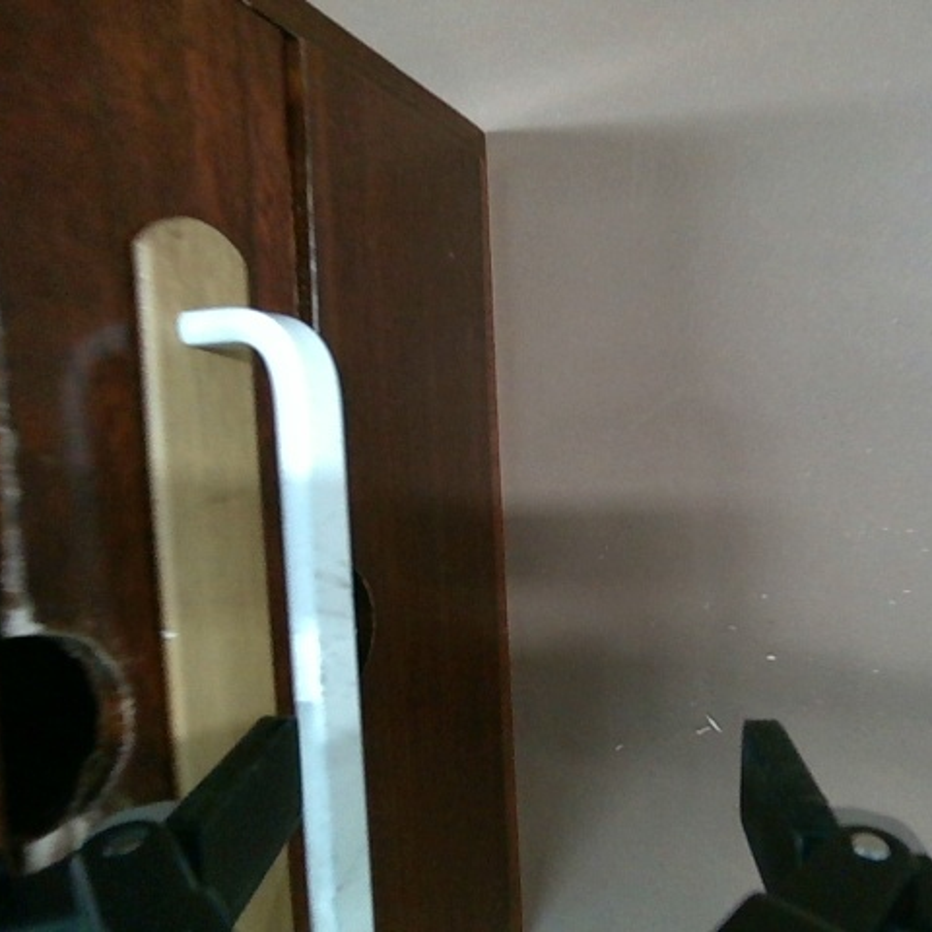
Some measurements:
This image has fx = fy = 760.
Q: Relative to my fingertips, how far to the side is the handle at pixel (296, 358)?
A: I'd say 4.4 cm left.
